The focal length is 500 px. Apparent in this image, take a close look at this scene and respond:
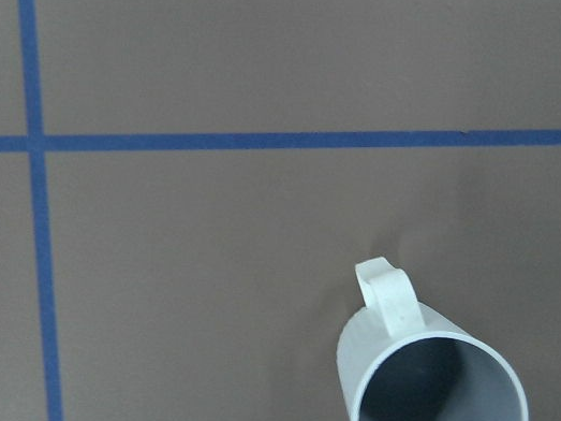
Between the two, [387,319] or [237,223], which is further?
[237,223]

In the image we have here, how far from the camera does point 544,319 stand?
1.034ft

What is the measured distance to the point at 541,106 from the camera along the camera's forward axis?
31.1 cm

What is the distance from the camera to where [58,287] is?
31.9 cm

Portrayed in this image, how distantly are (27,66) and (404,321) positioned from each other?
0.269 metres

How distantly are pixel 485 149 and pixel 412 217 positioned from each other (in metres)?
0.063

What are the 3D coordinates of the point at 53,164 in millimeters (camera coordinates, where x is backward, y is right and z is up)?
(-317, -141, 28)

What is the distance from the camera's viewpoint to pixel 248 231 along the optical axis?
31.6 cm

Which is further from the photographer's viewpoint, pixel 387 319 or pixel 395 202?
pixel 395 202

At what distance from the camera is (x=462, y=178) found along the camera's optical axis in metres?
0.313

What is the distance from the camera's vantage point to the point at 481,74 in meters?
0.311

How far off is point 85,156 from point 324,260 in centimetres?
16.2

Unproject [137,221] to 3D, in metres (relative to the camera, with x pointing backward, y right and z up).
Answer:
(-0.317, -0.089, -0.007)

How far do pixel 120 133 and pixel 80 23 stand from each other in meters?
0.070

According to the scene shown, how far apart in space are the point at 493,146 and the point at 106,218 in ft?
0.813

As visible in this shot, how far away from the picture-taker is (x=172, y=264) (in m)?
0.318

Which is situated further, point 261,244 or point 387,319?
point 261,244

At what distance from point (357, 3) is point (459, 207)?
0.465 feet

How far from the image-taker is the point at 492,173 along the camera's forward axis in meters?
0.313

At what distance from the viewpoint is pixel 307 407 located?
319 mm

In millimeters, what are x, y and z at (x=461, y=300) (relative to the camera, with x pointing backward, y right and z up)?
(-315, 117, -58)
